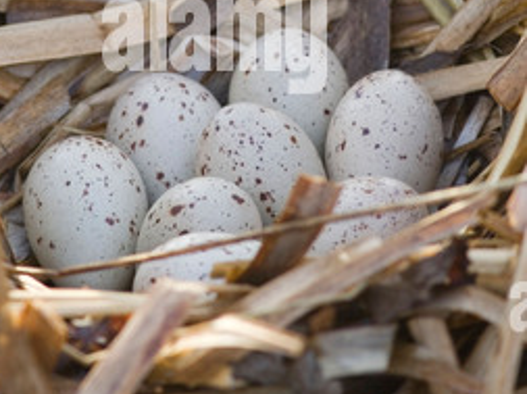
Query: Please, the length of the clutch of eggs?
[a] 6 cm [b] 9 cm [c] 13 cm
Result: c
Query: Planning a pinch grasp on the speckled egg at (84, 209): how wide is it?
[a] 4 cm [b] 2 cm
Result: a
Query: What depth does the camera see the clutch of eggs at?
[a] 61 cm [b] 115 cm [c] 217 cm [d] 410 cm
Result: a
